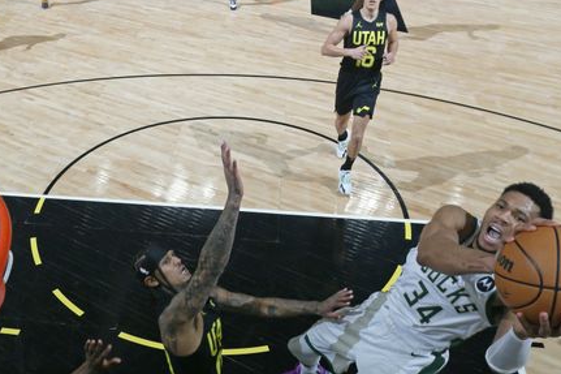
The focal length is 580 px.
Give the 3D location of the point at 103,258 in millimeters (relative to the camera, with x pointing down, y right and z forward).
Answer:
(558, -1384, 4377)

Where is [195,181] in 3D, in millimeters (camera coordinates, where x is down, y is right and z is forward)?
(-47, -798, 5384)

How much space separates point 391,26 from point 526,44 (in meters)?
4.37

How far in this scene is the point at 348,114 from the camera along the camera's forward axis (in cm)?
550

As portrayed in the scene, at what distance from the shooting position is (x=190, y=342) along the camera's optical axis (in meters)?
2.50

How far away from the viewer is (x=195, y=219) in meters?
4.88

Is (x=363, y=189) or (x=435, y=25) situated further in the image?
(x=435, y=25)

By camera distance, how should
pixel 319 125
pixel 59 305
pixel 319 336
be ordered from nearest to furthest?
pixel 319 336 → pixel 59 305 → pixel 319 125

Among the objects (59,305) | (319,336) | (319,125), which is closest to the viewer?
(319,336)

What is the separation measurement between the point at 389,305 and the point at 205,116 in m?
3.90

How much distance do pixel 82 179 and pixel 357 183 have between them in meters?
2.56

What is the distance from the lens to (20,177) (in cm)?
523

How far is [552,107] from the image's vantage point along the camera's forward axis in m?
7.05

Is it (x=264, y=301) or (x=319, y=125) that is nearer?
(x=264, y=301)

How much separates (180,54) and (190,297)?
593cm

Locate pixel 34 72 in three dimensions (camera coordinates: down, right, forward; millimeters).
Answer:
(-1477, -3153, 7175)

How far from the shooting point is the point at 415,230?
16.3 feet

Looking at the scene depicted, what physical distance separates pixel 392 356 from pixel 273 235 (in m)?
1.95

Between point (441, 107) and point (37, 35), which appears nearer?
point (441, 107)

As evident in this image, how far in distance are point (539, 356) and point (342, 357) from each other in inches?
63.0

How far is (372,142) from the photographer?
616cm

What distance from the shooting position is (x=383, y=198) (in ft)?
17.5

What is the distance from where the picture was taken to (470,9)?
9.72m
